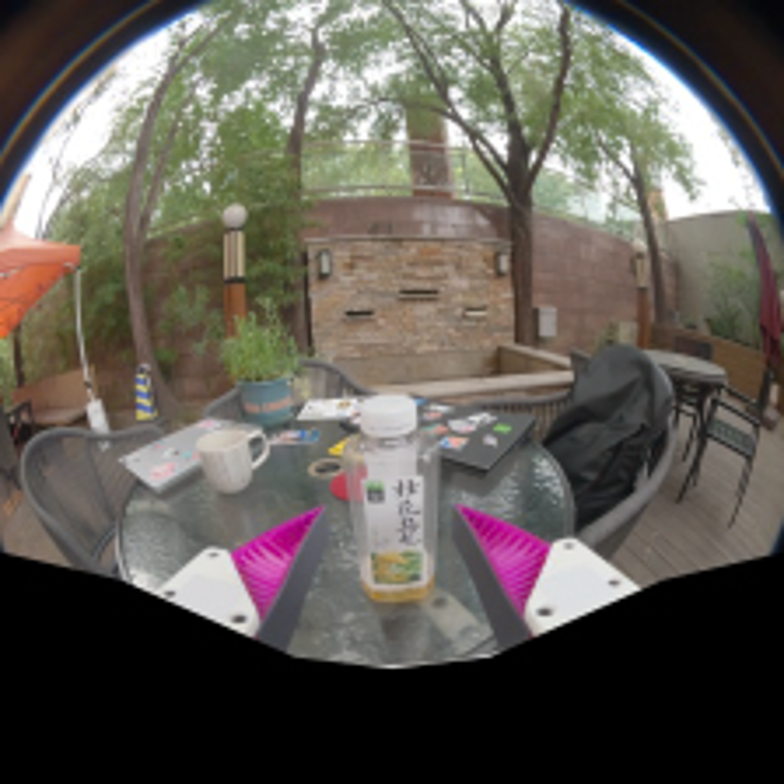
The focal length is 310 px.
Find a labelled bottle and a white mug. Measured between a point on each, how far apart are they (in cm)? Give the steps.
Labelled bottle: pixel (393, 519), depth ~ 21.0 cm
White mug: pixel (232, 456), depth ~ 40.1 cm
Difference in the image plane ~ 23.9 cm
Depth difference = 40.1 - 21.0 = 19.1 cm
Distance = sqrt(difference in the image plane**2 + depth difference**2) = sqrt(23.9**2 + 19.1**2) = 30.6 cm
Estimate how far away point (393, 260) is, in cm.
339.1
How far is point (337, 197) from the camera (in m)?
3.164
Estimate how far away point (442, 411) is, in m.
0.691
